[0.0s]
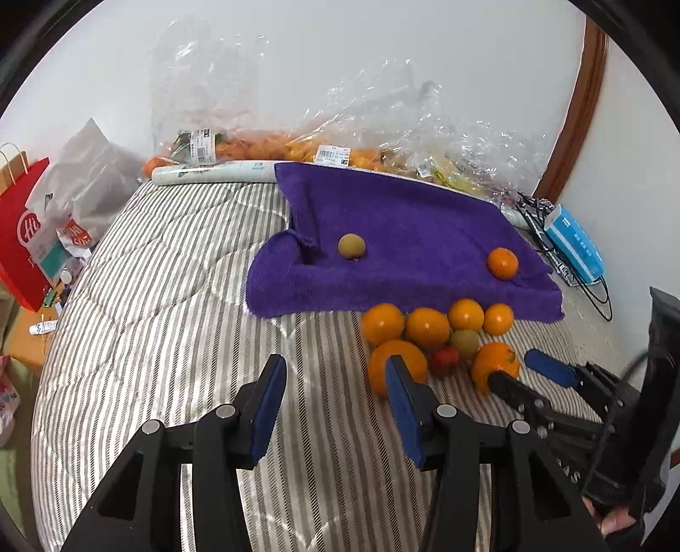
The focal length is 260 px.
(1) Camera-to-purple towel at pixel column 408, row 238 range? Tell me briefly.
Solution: The depth is 30.1 centimeters.
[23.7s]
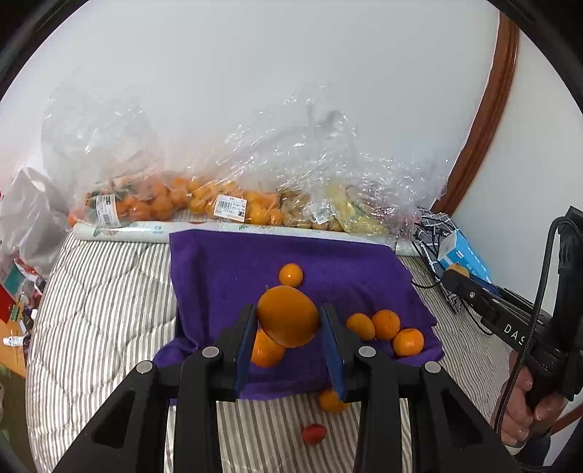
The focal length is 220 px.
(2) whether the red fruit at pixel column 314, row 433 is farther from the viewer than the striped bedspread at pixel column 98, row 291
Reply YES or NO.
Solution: NO
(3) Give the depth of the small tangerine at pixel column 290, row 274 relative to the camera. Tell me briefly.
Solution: 28.9 centimeters or so.
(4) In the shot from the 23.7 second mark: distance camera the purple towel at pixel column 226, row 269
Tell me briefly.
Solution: It's 29.5 centimeters away.
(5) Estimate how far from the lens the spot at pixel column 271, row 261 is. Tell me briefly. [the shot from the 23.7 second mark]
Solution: I'd say 32.3 centimeters.
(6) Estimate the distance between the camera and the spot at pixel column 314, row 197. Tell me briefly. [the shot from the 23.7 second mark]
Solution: 38.2 centimeters or so.
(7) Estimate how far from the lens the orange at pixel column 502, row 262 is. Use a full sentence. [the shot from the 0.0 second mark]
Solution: The orange at pixel column 502, row 262 sits about 26.9 centimeters away.
